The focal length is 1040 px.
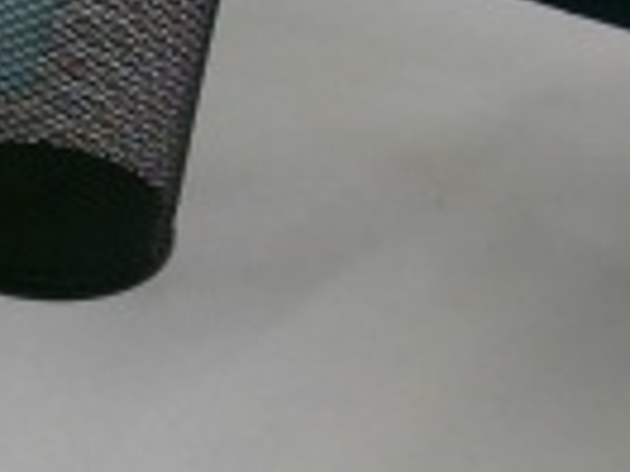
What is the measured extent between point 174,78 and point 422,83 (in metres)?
0.239

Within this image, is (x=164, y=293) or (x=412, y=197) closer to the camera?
(x=164, y=293)

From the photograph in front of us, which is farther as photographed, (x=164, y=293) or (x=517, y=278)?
(x=517, y=278)

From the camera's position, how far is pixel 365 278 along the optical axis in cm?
33.9

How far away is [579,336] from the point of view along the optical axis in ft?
1.127

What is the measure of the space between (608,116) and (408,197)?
0.499ft

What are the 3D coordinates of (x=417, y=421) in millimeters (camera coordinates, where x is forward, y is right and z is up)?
(283, 25, -49)

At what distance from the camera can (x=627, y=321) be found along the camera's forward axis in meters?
0.358

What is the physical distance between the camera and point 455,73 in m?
0.513

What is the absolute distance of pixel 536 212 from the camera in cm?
40.9

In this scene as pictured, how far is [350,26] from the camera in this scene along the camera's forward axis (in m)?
0.538

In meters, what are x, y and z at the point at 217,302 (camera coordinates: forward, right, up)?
(0.305, -0.029, -0.019)

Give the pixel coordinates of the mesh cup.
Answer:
[69, 78]

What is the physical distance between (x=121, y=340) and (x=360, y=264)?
0.096m

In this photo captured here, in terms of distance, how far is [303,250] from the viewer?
0.344m

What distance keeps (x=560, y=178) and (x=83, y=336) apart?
9.11 inches

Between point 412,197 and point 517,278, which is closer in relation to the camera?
point 517,278

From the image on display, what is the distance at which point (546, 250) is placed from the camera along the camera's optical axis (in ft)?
1.268
